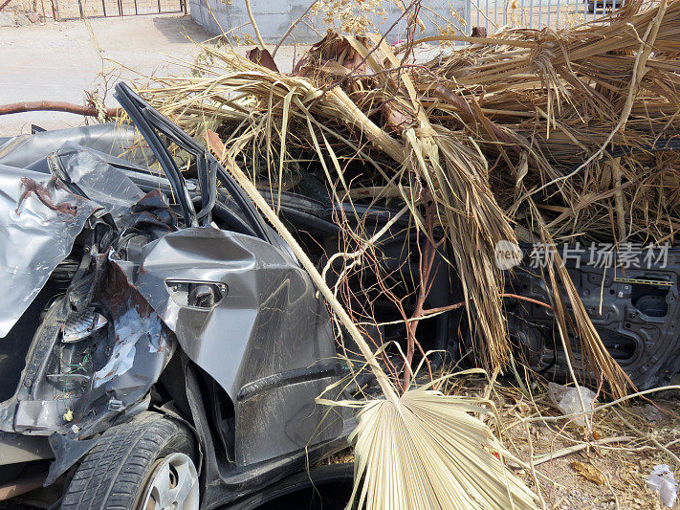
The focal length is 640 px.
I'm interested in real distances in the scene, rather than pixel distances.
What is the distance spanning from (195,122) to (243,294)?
5.33 ft

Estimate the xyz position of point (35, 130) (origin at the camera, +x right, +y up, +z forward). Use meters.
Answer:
(-1.90, 0.77, 3.91)

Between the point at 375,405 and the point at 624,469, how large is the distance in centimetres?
144

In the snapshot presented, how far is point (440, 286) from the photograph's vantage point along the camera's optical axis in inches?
132

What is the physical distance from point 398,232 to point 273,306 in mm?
1070

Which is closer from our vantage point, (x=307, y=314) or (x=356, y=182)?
(x=307, y=314)

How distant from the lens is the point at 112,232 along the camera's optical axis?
236 centimetres

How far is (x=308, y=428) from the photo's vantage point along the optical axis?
8.49 ft

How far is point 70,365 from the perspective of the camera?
2086 millimetres

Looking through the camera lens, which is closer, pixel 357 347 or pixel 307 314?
pixel 307 314

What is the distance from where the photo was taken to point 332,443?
2.76 metres

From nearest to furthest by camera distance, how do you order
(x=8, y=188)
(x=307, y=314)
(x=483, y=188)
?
(x=8, y=188)
(x=307, y=314)
(x=483, y=188)

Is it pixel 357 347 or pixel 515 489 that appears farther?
pixel 357 347

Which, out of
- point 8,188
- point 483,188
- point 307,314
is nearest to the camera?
point 8,188

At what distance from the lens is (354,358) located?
306cm

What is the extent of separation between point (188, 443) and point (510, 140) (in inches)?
88.7

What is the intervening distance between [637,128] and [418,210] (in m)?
1.18

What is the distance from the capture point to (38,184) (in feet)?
7.59

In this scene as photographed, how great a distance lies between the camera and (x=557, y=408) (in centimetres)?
344

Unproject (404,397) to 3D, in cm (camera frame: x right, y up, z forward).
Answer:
(25, -55, 247)

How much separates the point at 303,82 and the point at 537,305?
5.66ft

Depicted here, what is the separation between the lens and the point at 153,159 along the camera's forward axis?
11.8 feet

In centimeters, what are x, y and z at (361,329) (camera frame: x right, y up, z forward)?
(10, -35, 300)
